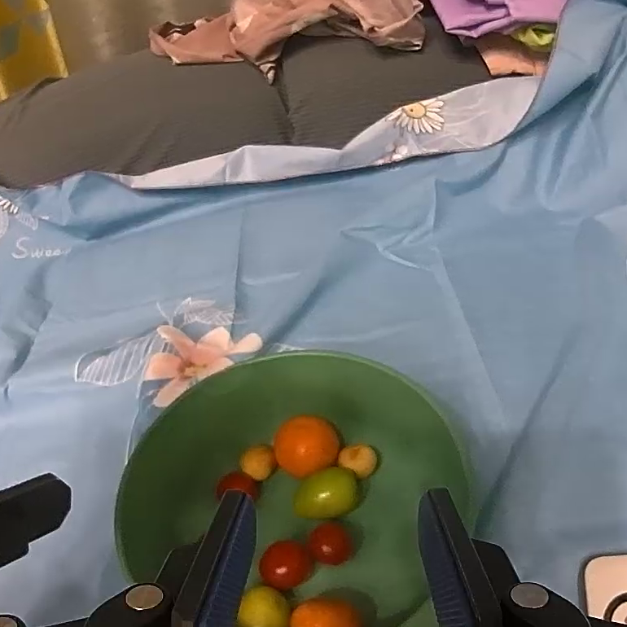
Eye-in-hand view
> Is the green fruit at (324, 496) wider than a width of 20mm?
yes
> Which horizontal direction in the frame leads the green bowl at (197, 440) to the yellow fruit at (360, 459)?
right
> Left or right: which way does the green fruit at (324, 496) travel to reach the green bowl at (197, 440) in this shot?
left
